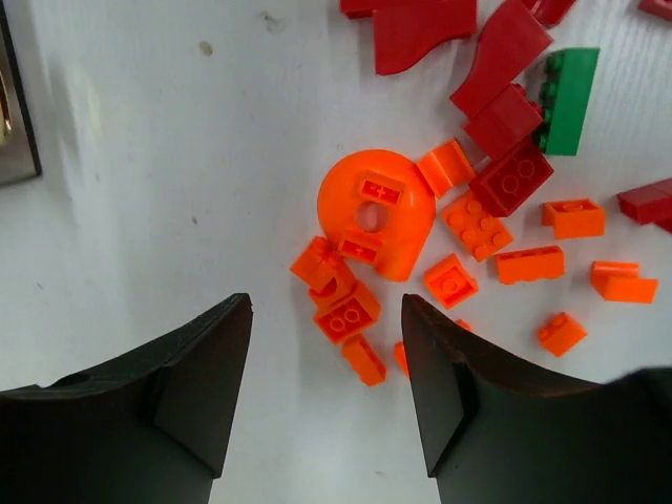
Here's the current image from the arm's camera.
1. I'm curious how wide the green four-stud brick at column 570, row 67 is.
1.4 cm
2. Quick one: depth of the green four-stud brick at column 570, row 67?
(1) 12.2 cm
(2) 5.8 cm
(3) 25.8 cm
1
